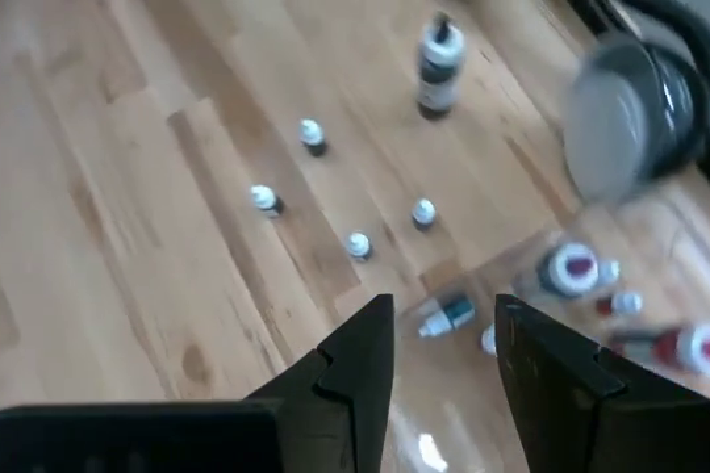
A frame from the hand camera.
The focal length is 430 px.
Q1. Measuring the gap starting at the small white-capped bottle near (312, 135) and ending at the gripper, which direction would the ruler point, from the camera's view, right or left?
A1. right

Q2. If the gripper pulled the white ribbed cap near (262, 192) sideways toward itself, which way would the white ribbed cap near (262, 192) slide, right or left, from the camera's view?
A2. right

